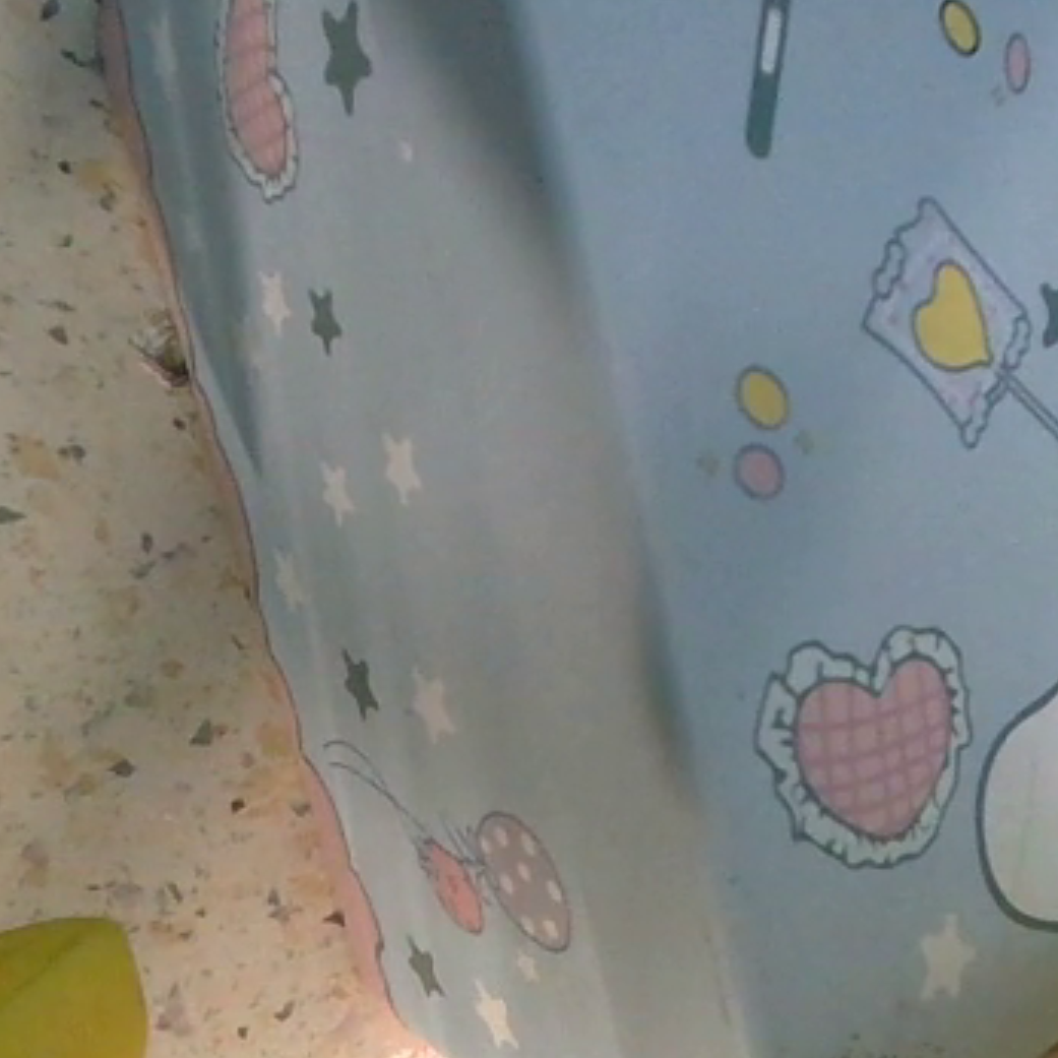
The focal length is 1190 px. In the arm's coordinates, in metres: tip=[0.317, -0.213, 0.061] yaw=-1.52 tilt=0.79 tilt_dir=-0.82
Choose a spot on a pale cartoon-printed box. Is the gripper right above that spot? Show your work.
Pale cartoon-printed box: pixel (885, 346)
Spot straight below the gripper: (619, 986)
Offset right in the picture ≈ 0.003 m
Offset up in the picture ≈ 0.047 m
Picture right, in the arm's axes = (cos(yaw), sin(yaw)) = (cos(-1.52), sin(-1.52)) = (0.051, -0.999)
Picture up, in the arm's axes = (-sin(yaw), cos(yaw)) = (0.999, 0.051)
Move = offset right * picture right + offset up * picture up = 0.003 * (0.051, -0.999) + 0.047 * (0.999, 0.051) = (0.047, -0.001) m
New position = tip + move = (0.317, -0.213) + (0.047, -0.001) = (0.364, -0.214) m
Distance to move = sqrt(0.047^2 + (-0.001)^2) = 0.047 m
Lined up (within 0.02 m)? 0.047 >= 0.02, so no
